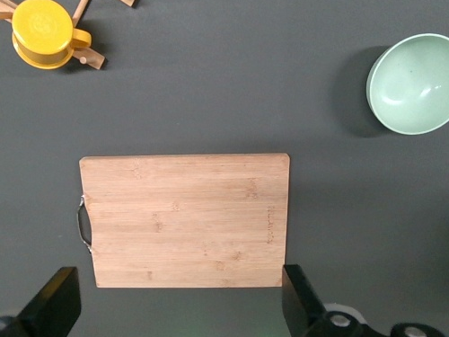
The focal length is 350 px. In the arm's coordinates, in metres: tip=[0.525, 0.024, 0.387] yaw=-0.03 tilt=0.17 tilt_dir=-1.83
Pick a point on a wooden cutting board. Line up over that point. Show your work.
Wooden cutting board: pixel (178, 220)
Spot straight below the gripper: (207, 132)
Gap right in the image ≈ -0.050 m
Gap up in the image ≈ -0.146 m
Image right, in the arm's axes = (cos(yaw), sin(yaw)) = (cos(-0.03), sin(-0.03)) = (1.000, -0.030)
Image up, in the arm's axes = (-sin(yaw), cos(yaw)) = (0.030, 1.000)
Move = gap right × image right + gap up × image up = -0.050 × (1.000, -0.030) + (-0.146) × (0.030, 1.000) = (-0.054, -0.144) m
New position = tip + move = (0.525, 0.024) + (-0.054, -0.144) = (0.471, -0.120) m
Distance to move = √((-0.054)² + (-0.144)²) = 0.154 m
Lined up before the move (within 0.02 m)? 0.154 ≥ 0.02, so no
